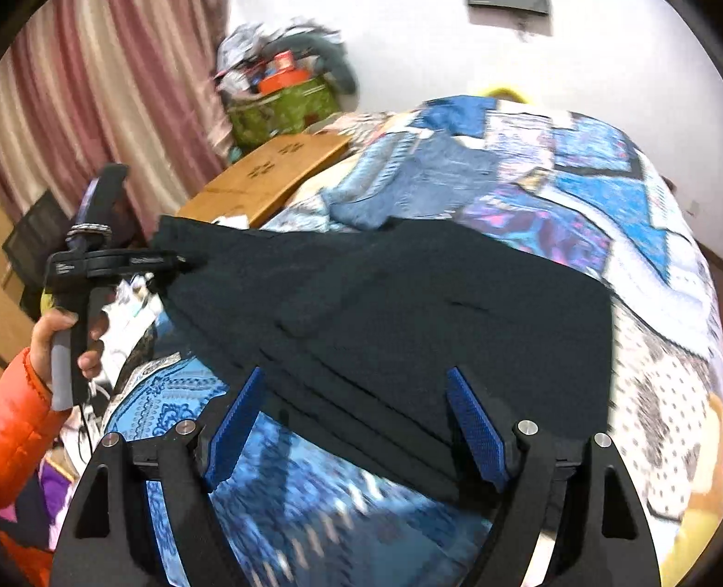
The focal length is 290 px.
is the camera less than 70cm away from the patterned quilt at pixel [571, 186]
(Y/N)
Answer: Y
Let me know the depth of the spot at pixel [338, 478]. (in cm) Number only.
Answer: 11.9
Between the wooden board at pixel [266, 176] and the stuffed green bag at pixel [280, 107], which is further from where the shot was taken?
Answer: stuffed green bag
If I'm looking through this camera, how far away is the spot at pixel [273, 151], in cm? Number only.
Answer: 78.5
